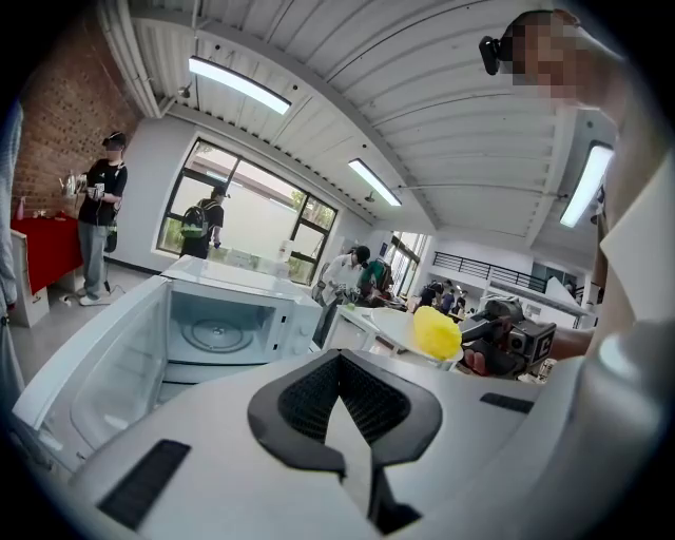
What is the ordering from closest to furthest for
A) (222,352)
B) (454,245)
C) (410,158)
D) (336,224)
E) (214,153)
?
(222,352), (410,158), (214,153), (336,224), (454,245)

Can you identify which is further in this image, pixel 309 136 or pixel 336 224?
pixel 336 224

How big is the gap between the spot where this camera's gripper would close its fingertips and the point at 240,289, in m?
0.391

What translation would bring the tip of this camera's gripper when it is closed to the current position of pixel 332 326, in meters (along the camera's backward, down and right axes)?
(-1.712, 0.585, -0.060)

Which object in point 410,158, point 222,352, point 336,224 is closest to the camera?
point 222,352

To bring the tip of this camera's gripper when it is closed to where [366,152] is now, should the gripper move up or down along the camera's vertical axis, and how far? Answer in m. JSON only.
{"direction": "up", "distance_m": 1.881}

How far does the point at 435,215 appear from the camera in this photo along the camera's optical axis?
118.93 inches

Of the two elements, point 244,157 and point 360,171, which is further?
point 244,157

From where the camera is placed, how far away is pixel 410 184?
89.24 inches

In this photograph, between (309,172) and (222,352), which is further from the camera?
(309,172)

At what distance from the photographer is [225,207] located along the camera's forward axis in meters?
2.713

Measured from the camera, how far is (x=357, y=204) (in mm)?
4117

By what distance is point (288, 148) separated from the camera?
2521 millimetres

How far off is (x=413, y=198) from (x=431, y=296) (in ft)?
10.522

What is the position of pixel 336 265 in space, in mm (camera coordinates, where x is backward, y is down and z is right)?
(-1859, -82, -3)

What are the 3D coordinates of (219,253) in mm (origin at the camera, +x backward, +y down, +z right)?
(-2862, -386, -2419)

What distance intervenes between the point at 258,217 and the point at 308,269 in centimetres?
184.0

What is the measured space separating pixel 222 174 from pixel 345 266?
10.202ft

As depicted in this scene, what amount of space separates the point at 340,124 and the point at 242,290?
240.7cm

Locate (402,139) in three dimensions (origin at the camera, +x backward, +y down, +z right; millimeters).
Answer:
(-1580, -1662, 815)

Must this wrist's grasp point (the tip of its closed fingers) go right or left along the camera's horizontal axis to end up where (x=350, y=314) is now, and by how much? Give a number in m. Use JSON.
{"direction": "right", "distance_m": 0.138}

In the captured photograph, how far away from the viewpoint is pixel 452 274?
6.401 m

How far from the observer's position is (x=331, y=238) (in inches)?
164.79

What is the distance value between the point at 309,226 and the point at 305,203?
1.933 ft

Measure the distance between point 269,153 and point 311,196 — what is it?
143.9 centimetres

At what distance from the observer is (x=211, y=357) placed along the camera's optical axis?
1.170ft

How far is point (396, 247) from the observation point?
215.72 inches
